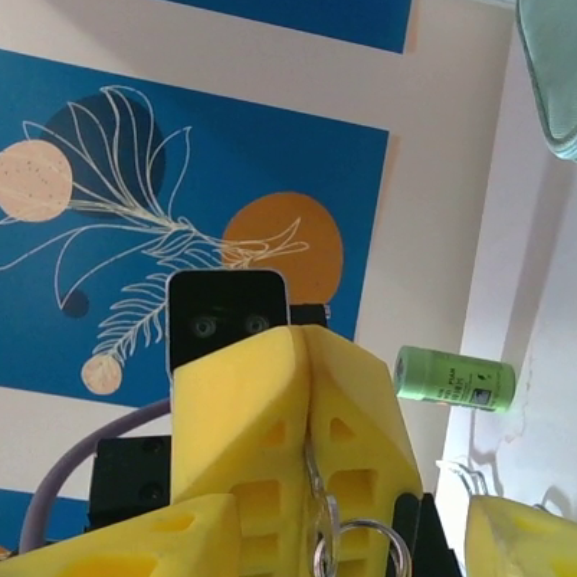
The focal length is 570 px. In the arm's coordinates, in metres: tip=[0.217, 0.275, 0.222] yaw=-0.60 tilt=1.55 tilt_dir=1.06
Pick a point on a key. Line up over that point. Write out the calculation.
Key: pixel (317, 479)
Going straight down, the gripper lands: right of the image
Gap right in the image ≈ -0.003 m
Gap up in the image ≈ 0.011 m
Image right, in the arm's axes = (cos(yaw), sin(yaw)) = (cos(-0.60), sin(-0.60)) = (0.825, -0.565)
Image up, in the arm's axes = (-sin(yaw), cos(yaw)) = (0.565, 0.825)
Move = gap right · image right + gap up · image up = -0.003 · (0.825, -0.565) + 0.011 · (0.565, 0.825) = (0.004, 0.011) m
New position = tip + move = (0.217, 0.275) + (0.004, 0.011) = (0.221, 0.286) m
Distance to move = √(0.004² + 0.011²) = 0.012 m
Lined up to begin with (within 0.02 m)? 0.012 < 0.02, so yes
